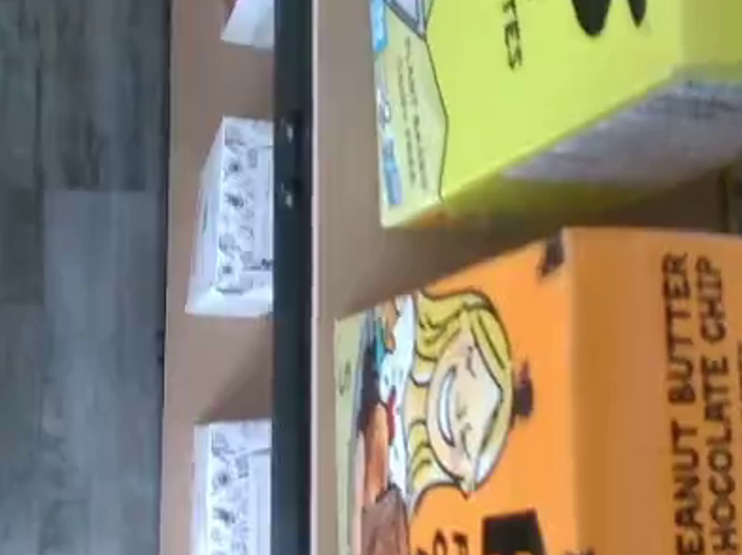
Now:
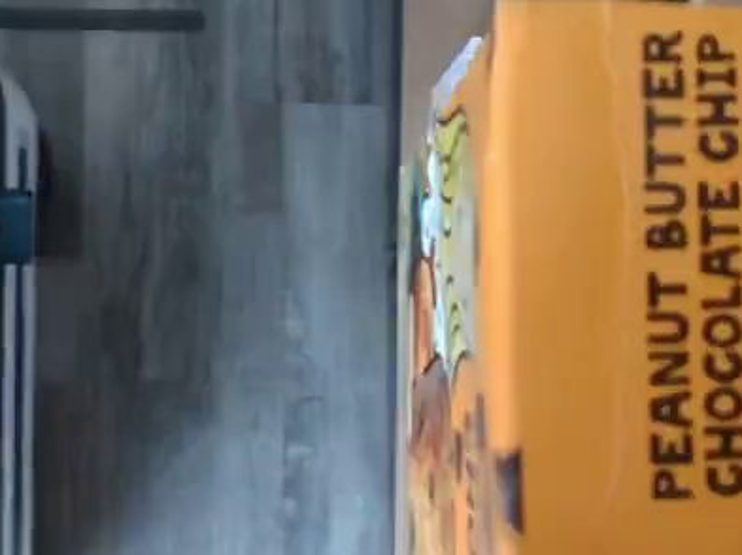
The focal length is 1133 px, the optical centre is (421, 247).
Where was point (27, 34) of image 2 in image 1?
out of view
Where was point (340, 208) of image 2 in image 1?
[106, 298]
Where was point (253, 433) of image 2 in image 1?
[5, 541]
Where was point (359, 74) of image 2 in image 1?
[128, 160]
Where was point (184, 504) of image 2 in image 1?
out of view
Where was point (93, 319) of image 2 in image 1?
out of view
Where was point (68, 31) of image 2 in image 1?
out of view
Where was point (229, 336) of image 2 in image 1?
out of view
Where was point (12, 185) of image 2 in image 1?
out of view
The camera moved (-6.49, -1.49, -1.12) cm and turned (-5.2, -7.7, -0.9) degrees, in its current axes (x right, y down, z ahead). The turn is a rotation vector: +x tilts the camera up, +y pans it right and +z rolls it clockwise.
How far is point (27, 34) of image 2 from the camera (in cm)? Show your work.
In image 1: out of view, so can't triangulate
Depth by eye ≈ 100.8 cm
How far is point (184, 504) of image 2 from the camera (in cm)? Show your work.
In image 1: out of view, so can't triangulate
Depth by eye ≈ 99.1 cm
